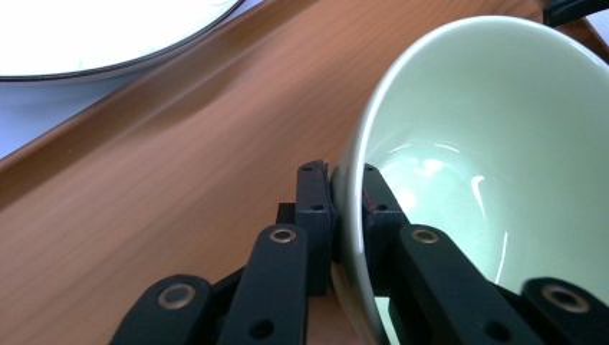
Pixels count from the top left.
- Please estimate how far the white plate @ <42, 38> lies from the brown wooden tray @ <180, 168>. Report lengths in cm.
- 6.4 cm
